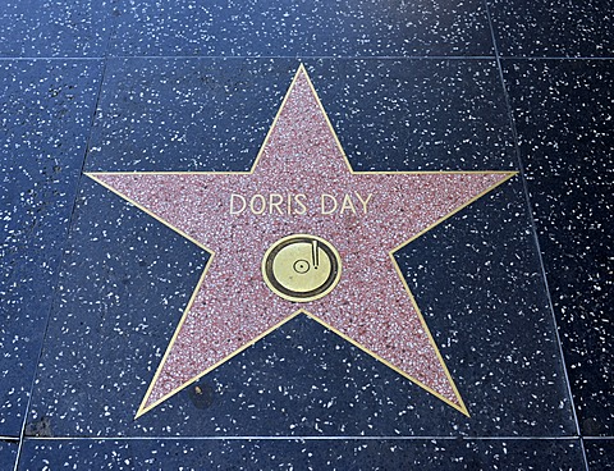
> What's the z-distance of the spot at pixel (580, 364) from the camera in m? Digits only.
1.64
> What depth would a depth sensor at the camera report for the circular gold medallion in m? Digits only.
1.72
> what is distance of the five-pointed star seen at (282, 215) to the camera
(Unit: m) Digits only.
1.77
